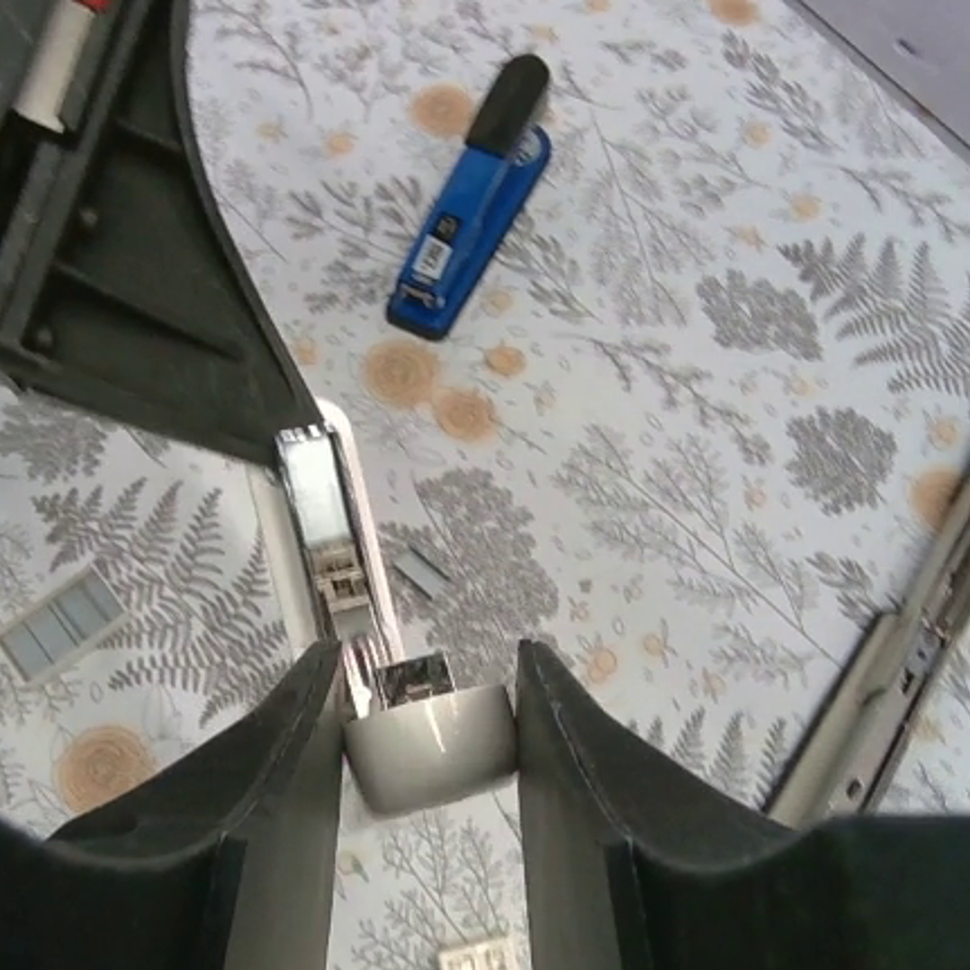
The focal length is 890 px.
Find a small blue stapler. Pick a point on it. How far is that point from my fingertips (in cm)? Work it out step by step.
Where the fingertips would meet: at (433, 663), depth ≈ 14.9 cm
Small blue stapler: at (498, 169), depth ≈ 44.8 cm
Ahead = object depth - fingertip depth = 44.8 - 14.9 = 29.9 cm
Right of the fingertips ≈ 3.0 cm
Down from the fingertips ≈ -21.2 cm
Total distance = sqrt(ahead^2 + right^2 + down^2) = sqrt(29.9^2 + 3.0^2 + (-21.2)^2) = 36.8 cm
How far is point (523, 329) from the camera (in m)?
0.470
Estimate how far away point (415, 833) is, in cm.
37.9
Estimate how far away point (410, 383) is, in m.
0.455
